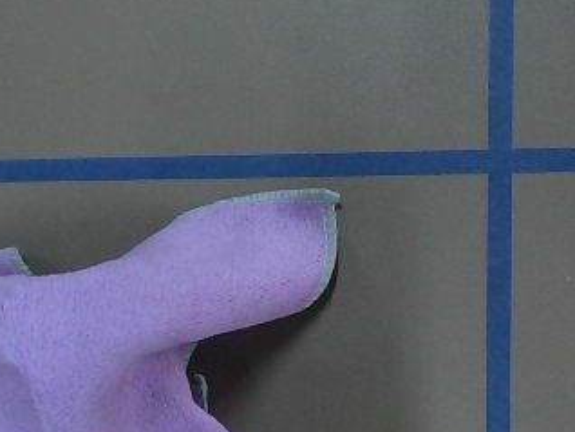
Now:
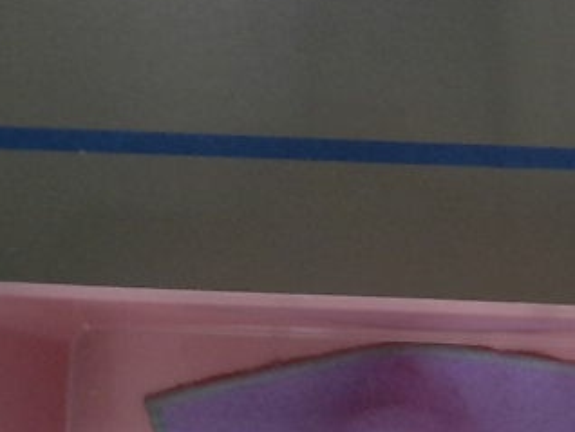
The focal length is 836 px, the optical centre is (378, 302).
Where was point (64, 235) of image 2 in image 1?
out of view
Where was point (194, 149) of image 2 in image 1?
out of view
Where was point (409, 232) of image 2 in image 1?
out of view
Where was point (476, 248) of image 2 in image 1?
out of view
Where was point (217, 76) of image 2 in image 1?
out of view
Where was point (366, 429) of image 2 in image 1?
out of view
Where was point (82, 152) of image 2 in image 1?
out of view
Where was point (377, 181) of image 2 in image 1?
out of view
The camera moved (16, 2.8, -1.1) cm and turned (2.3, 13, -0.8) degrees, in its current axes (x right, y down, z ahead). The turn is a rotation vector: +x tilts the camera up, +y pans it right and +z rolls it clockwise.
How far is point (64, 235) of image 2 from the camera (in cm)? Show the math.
Match in image 1: out of view, so can't triangulate
Depth ≈ 37.0 cm
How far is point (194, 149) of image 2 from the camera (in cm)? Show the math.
Match in image 1: out of view, so can't triangulate
Depth ≈ 37.7 cm
